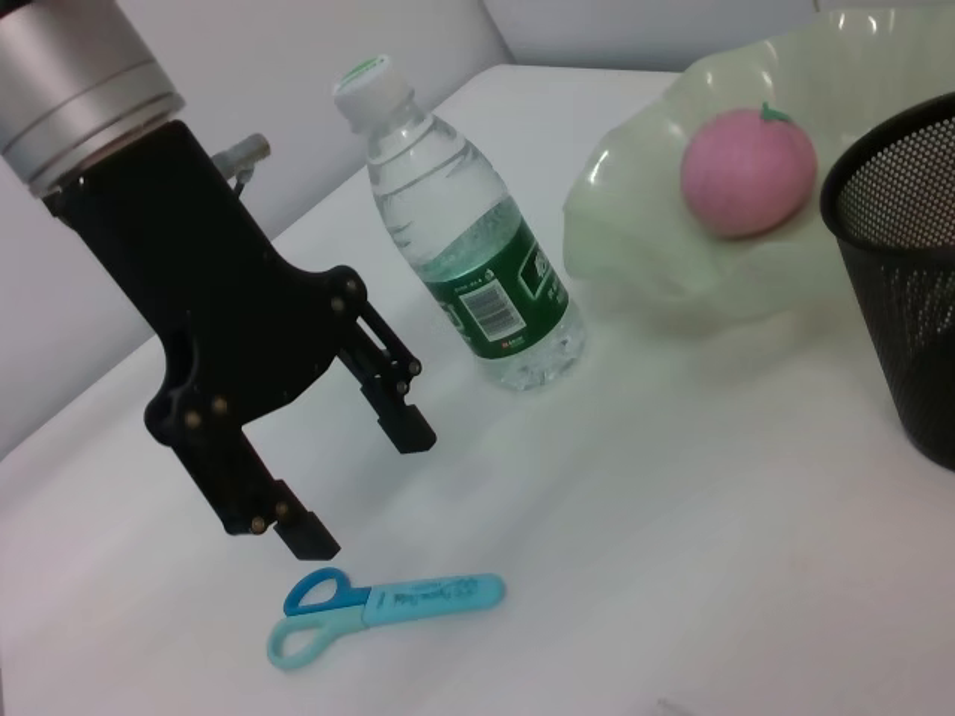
The width of the peach is 6.4 cm.
The bottle is approximately 5.9 cm in width.
Tip to tip, the bottle measures about 18.0 cm.
The distance between the camera and the plate comes out to 48.1 cm.
